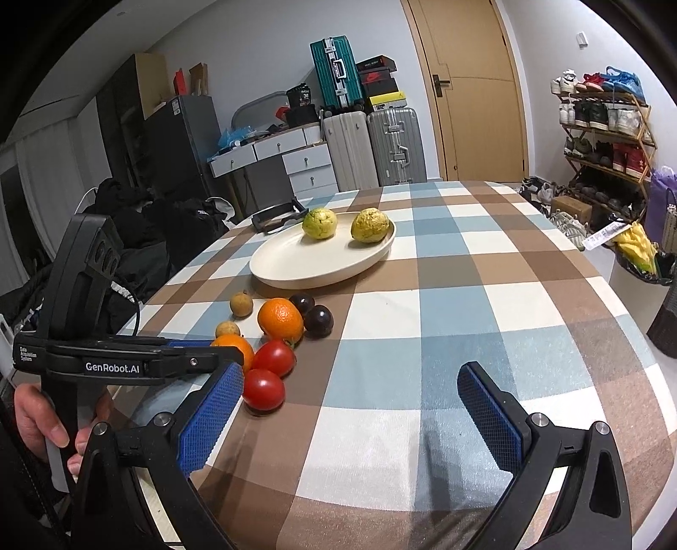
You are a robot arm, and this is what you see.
**Estimate the camera's range to point (518,371). Answer in m.**
0.155

**From where this photo was taken, how far away is point (423,346)? Answer in m.**
0.200

**What is the distance between the camera and point (284,510)? Answer in m.**
0.110

**camera to point (408,220) distance pls
Answer in m.**
0.424

**Point (545,387) or point (273,80), farther from camera?**
point (273,80)

**I'd like the distance from the camera to point (246,170). Answer in m.**
2.183

**How far are point (545,387) and point (273,80) from each other? Answer in m.**
2.714

**Distance between point (284,510) and point (518,371) please
Answer in m.**
0.182

